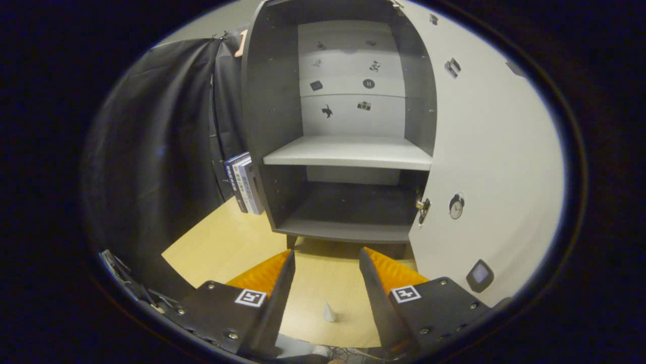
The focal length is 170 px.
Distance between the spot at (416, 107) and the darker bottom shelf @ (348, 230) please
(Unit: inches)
~15 in.
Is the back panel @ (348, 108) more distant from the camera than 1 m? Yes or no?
No.
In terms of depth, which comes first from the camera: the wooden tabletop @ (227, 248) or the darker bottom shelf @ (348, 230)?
The darker bottom shelf.
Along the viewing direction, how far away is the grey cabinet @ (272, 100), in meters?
~0.31 m.
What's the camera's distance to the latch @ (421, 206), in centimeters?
~28 cm.
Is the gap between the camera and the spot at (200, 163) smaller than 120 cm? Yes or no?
Yes.
